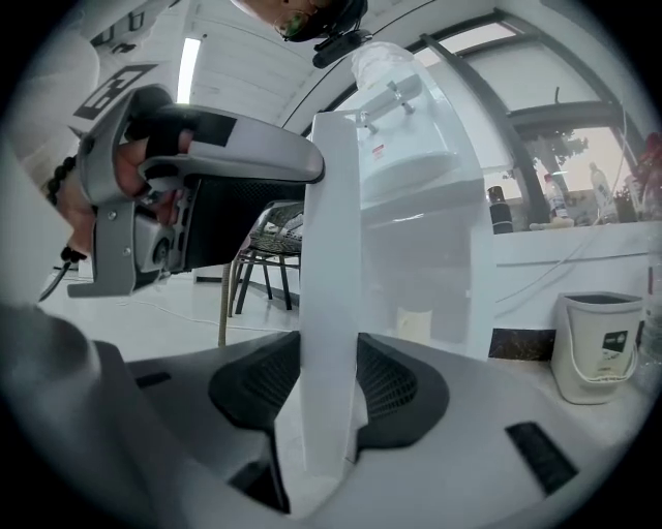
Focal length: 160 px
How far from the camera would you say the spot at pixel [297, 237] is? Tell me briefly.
585 mm or so.
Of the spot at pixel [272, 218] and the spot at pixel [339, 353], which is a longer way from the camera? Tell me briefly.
The spot at pixel [272, 218].
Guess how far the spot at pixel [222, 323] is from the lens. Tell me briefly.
Roughly 423 mm from the viewpoint.
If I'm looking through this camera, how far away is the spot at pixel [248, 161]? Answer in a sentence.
I'd estimate 68 mm.
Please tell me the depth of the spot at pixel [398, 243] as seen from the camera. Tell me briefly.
About 275 mm.
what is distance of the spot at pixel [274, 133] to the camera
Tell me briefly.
Roughly 69 mm from the viewpoint.
